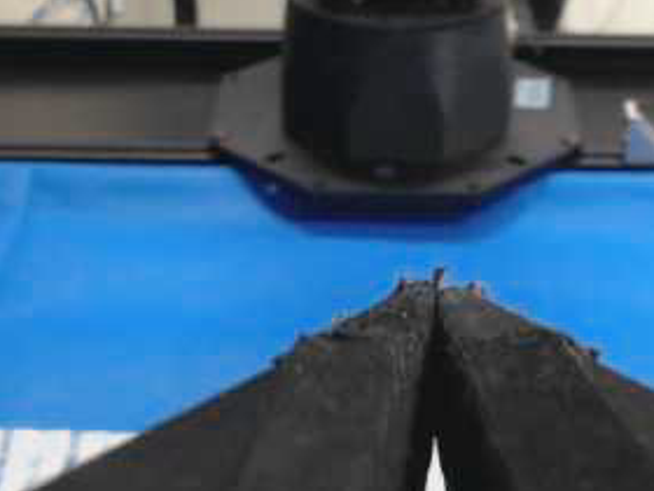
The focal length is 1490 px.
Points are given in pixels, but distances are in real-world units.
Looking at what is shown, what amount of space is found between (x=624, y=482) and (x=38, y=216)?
728mm

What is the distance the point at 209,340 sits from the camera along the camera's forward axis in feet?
2.277

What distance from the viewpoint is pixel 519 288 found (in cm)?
73.0

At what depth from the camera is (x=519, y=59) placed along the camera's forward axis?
0.951 metres

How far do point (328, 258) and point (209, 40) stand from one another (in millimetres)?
253

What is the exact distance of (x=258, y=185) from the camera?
82.7cm

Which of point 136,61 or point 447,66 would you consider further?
point 136,61

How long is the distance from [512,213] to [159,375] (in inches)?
9.03

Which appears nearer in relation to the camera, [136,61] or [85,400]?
[85,400]

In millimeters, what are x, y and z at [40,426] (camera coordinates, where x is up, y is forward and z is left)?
(-77, 634, 121)

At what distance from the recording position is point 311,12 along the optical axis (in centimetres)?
77.2

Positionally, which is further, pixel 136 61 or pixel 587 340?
pixel 136 61

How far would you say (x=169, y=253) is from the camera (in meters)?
0.764

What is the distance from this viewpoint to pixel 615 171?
0.839 metres

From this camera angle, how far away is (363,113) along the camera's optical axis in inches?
30.87

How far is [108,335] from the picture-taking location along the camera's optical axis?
69.7 cm

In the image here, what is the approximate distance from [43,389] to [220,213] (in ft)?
0.573

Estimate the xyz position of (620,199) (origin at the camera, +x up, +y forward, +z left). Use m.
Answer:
(0.025, 0.810, -0.161)

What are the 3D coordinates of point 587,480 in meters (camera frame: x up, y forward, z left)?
(-0.015, 0.093, -0.016)

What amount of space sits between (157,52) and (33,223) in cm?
20.7

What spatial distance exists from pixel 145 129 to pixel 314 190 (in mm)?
142
